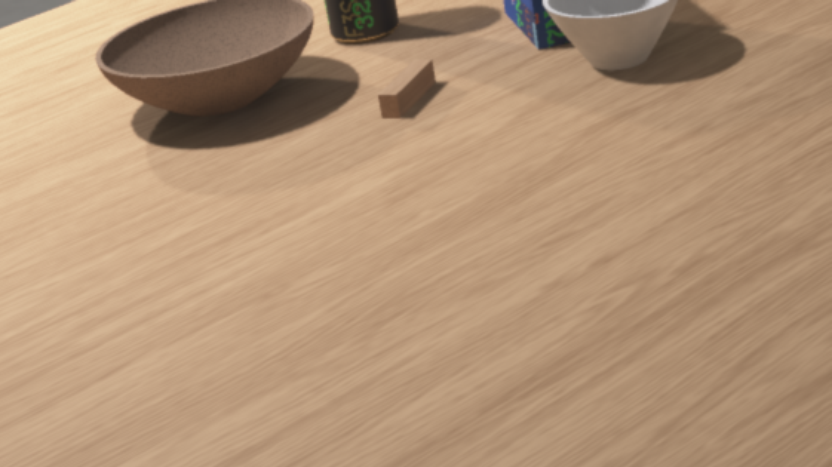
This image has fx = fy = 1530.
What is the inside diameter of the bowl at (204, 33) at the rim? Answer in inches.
5.8 in.
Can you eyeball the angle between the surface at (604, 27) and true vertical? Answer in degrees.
26°.
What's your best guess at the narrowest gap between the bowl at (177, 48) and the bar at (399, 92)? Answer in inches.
2.8 in.
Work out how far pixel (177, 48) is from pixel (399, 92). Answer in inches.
8.4 in.
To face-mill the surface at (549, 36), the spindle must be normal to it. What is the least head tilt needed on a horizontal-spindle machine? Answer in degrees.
0°.
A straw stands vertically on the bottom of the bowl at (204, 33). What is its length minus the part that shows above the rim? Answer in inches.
1.7 in.
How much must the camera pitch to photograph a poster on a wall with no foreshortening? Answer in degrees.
27°.
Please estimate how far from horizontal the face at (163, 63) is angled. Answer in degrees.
41°.
